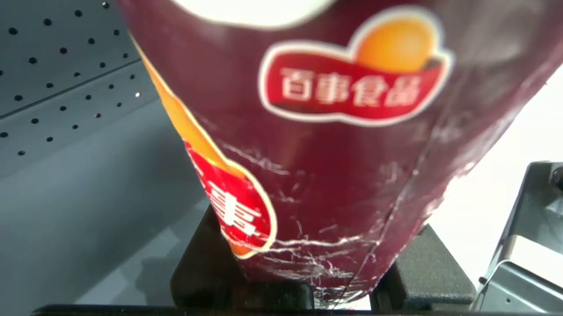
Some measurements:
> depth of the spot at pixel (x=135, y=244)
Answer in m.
0.235 m.
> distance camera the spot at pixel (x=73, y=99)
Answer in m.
0.281 m.
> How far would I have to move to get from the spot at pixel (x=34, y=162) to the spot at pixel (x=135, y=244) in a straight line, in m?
0.141 m.
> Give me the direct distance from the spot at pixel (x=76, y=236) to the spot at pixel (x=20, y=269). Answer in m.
0.040 m.
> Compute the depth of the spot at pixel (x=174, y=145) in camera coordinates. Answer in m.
0.312 m.
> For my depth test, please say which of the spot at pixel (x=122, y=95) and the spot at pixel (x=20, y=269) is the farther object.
The spot at pixel (x=122, y=95).
